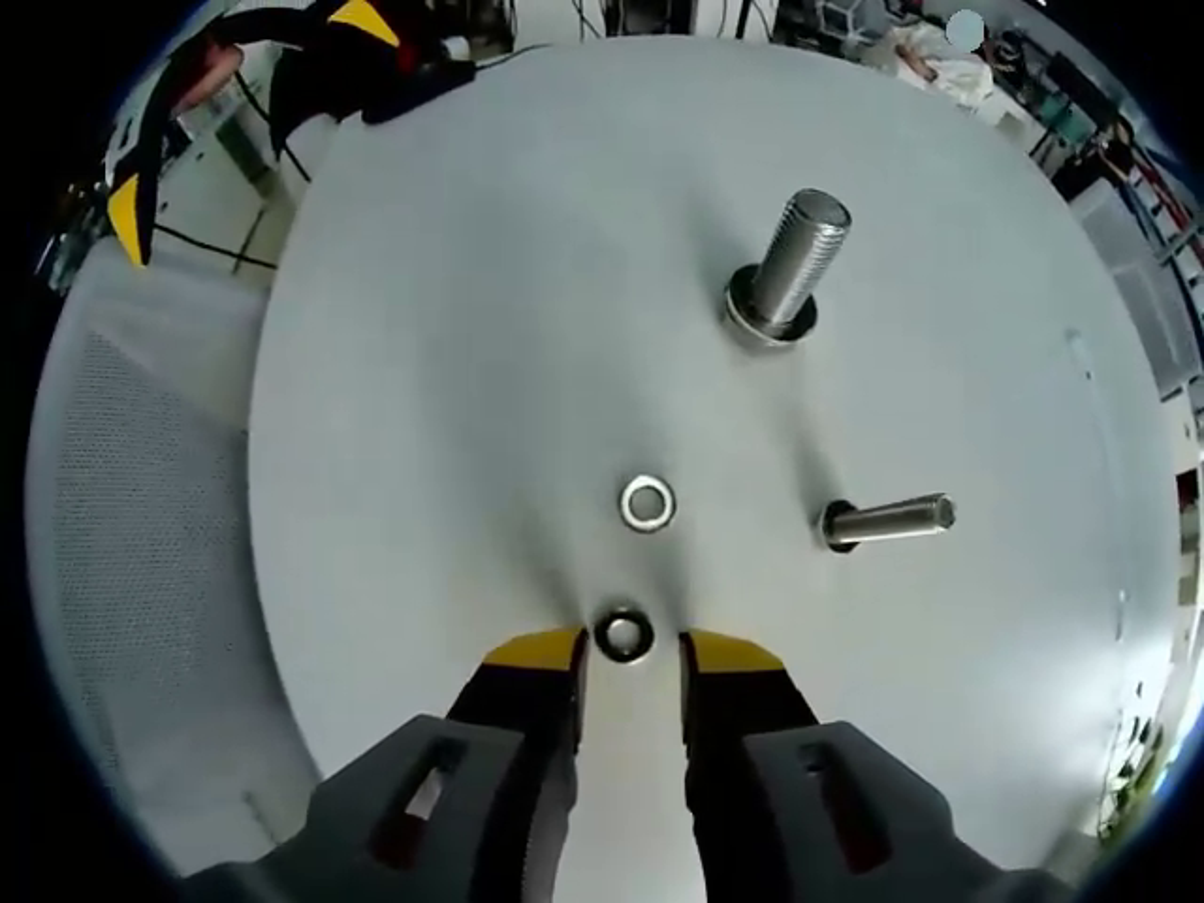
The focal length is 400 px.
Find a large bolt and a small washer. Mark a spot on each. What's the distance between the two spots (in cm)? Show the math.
Large bolt: at (772, 292), depth ~ 11.6 cm
Small washer: at (646, 484), depth ~ 13.3 cm
Offset in the image plane ~ 7.5 cm
Depth offset = 13.3 - 11.6 = 1.7 cm
Distance = sqrt(offset in the image plane**2 + depth offset**2) = sqrt(7.5**2 + 1.7**2) = 7.7 cm
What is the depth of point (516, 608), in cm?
12.5
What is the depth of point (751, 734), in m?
0.06
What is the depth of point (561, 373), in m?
0.14
